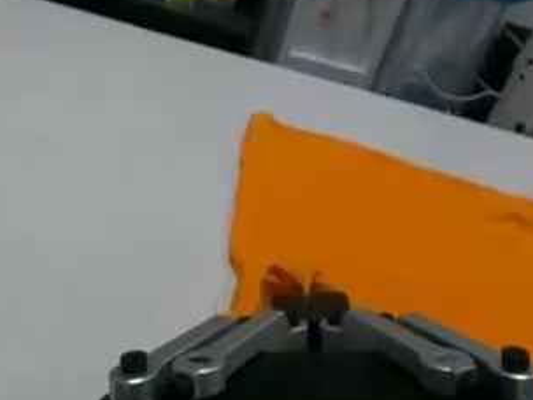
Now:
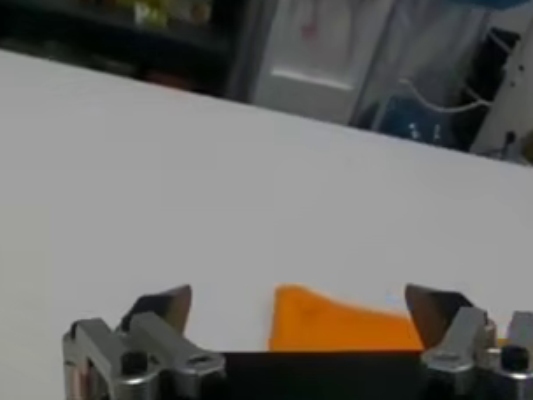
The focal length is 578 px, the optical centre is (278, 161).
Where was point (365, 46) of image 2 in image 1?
[380, 33]
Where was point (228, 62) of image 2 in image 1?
[250, 42]
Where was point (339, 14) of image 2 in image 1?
[356, 1]
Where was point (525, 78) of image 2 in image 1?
out of view
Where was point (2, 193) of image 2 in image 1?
[56, 105]
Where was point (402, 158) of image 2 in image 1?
[384, 112]
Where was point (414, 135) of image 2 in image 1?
hidden
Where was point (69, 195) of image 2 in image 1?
[107, 111]
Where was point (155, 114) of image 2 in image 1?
[177, 61]
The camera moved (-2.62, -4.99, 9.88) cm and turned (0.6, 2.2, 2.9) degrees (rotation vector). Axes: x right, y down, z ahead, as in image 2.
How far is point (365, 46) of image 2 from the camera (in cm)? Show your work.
Match in image 1: (380, 33)
Lens distortion: small
Corrected for the turn = (380, 33) rotated by (-0.6, -2.2, -2.9) degrees = (351, 36)
Shift in x = 351 - 365 = -14 px
Pixels from centre = 351 - 278 = 73 px
Depth = (focal length × move right - pixels from centre × move ahead) / shift = (578 × (-2.62) - 73 × 9.88) / (-14) = (-1514.36 - 721.24) / (-14) = -2235.6 / (-14) = 159.7 cm
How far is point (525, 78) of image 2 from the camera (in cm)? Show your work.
Match in image 1: out of view, so can't triangulate
Depth by eye ≈ 207.5 cm
